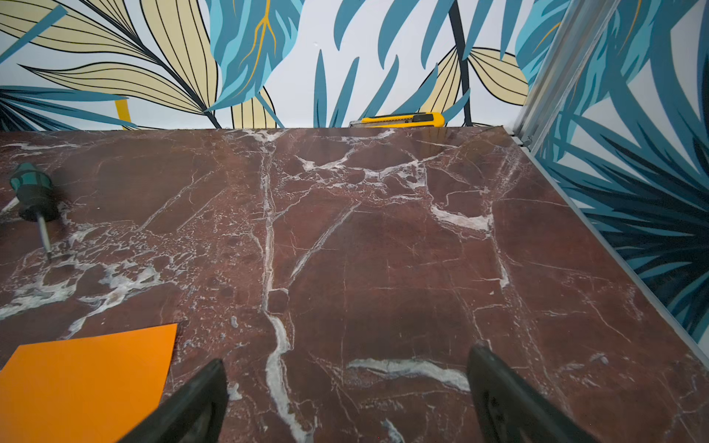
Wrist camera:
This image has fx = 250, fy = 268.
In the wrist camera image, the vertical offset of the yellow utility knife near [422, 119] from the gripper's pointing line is 4.0 centimetres up.
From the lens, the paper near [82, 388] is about 17.0 centimetres away.
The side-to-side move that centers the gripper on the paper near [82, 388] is 18.3 centimetres left.
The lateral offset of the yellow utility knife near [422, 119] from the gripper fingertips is 11.9 centimetres right.
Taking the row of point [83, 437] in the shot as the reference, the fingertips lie above it.
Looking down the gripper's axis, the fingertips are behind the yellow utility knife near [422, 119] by 37.7 centimetres.
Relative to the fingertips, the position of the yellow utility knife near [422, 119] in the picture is higher.
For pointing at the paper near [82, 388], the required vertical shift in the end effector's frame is down.
